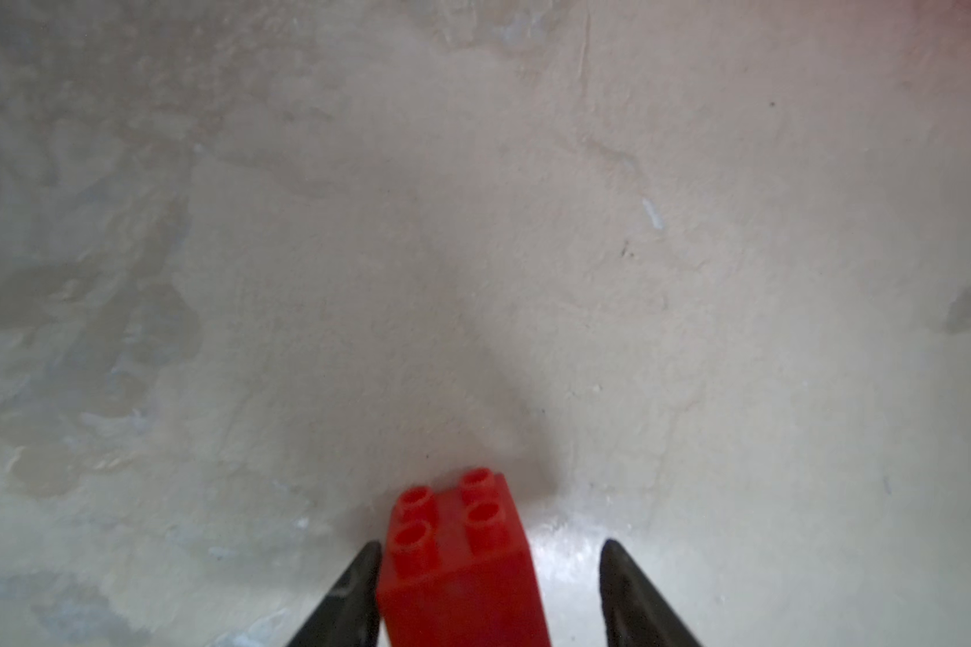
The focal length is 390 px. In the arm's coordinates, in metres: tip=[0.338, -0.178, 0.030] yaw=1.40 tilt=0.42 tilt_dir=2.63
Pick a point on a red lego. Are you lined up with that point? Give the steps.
Red lego: at (460, 606)
Where the gripper would land: (487, 559)
Offset right in the picture: about -0.008 m
Offset up in the picture: about 0.003 m
Picture right, in the arm's axes = (cos(yaw), sin(yaw)) = (cos(1.40), sin(1.40)) = (0.170, 0.985)
Picture up, in the arm's axes = (-sin(yaw), cos(yaw)) = (-0.985, 0.170)
Move = offset right * picture right + offset up * picture up = -0.008 * (0.170, 0.985) + 0.003 * (-0.985, 0.170) = (-0.004, -0.007) m
New position = tip + move = (0.338, -0.178) + (-0.004, -0.007) = (0.334, -0.185) m
Distance to move = sqrt((-0.004)^2 + (-0.007)^2) = 0.008 m
Lined up (within 0.02 m)? 0.008 < 0.02, so yes
